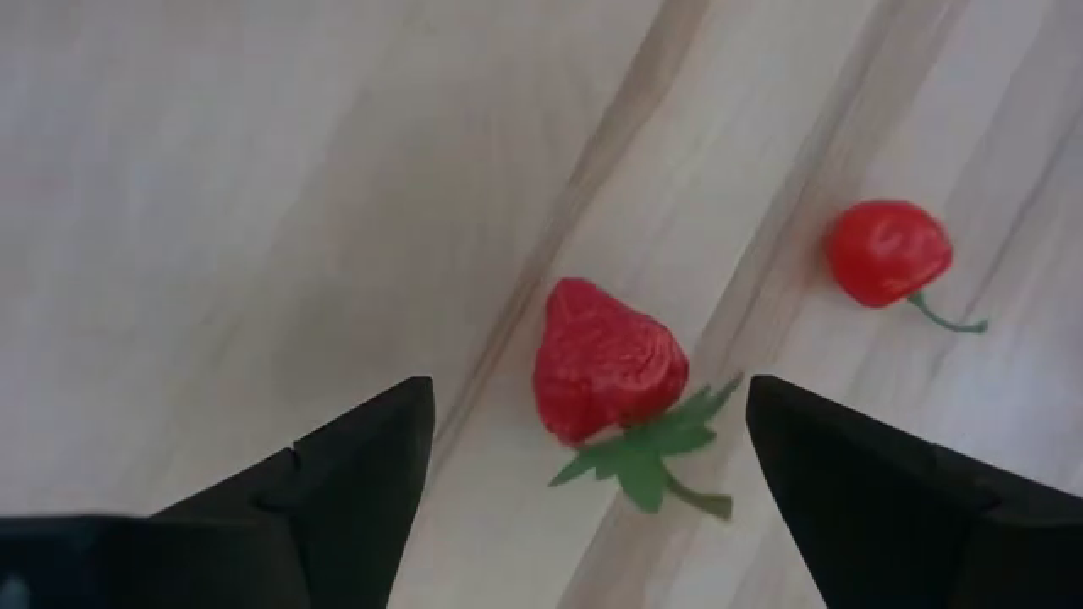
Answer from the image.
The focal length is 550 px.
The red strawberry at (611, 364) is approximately 0.027 m in width.
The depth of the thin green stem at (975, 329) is 0.154 m.
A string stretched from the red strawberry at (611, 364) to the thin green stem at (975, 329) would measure 0.120 m.
